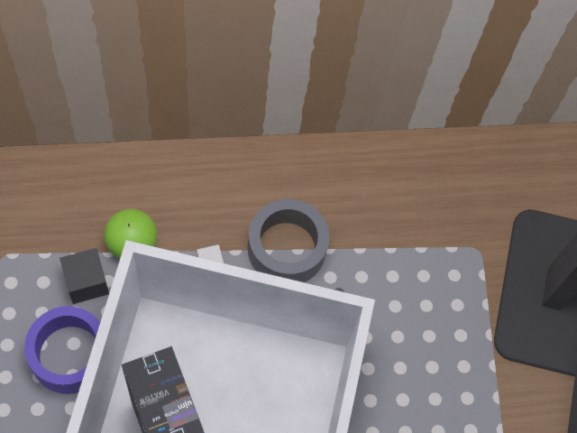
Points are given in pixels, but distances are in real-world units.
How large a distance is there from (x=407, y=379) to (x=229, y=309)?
0.25 m

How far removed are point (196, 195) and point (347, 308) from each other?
31.8cm

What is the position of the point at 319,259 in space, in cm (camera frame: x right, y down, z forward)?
(4.0, 5.6, 144.7)

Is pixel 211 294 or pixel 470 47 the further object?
pixel 470 47

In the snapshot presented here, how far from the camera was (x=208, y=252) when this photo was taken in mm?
1453

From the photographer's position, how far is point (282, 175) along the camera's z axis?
1546mm

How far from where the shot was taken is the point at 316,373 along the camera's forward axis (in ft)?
4.71

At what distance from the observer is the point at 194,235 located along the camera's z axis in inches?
59.14

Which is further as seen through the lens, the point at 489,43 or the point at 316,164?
the point at 489,43

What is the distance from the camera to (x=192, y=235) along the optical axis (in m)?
1.50

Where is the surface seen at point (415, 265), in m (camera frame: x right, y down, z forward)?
(0.171, 0.066, 1.504)

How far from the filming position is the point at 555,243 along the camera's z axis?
152.2cm

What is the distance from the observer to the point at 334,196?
1.54m

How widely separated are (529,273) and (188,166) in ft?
1.60

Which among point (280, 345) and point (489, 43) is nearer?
point (280, 345)

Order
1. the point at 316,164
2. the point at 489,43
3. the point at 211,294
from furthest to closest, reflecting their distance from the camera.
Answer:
the point at 489,43, the point at 316,164, the point at 211,294

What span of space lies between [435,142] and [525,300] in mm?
260

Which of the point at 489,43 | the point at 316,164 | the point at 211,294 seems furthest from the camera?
the point at 489,43

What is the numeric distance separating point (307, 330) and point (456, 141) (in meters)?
0.37

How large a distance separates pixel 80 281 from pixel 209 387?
0.21 meters

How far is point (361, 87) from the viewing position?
1.79 m

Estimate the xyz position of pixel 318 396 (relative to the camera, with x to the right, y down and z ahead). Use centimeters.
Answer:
(3.9, 23.0, 142.3)

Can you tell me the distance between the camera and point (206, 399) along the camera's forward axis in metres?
1.41
